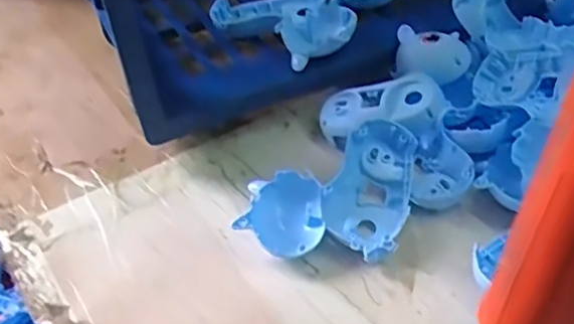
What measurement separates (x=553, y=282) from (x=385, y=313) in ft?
0.90

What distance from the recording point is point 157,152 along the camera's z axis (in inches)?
22.73

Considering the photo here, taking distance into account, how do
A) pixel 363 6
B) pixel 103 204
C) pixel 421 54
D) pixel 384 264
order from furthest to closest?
pixel 363 6, pixel 421 54, pixel 103 204, pixel 384 264

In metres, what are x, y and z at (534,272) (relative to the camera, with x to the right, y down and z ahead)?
(0.077, 0.034, 0.187)

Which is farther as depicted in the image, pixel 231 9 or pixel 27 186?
pixel 231 9

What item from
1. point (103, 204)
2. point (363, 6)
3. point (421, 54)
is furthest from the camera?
point (363, 6)

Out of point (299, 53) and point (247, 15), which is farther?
point (247, 15)

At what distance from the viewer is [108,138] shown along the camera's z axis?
63.9 centimetres

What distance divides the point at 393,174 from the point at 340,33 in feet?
0.48

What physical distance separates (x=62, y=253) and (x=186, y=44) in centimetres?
28.7

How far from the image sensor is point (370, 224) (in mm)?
505

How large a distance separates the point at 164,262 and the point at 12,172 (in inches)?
7.29

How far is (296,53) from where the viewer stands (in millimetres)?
578

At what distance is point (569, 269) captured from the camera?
179 mm

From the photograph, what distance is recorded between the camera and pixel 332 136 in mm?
575

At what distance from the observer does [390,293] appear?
0.46 m

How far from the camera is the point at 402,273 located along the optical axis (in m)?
0.47

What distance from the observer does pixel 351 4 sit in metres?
0.66

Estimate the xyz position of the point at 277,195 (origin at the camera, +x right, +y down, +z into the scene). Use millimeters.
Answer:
(-7, 28, 503)

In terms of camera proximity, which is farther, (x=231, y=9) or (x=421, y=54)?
(x=231, y=9)

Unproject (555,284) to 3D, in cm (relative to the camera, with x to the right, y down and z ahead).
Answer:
(8.3, 3.8, 18.4)

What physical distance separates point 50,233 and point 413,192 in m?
0.30

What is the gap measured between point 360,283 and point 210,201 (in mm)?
152
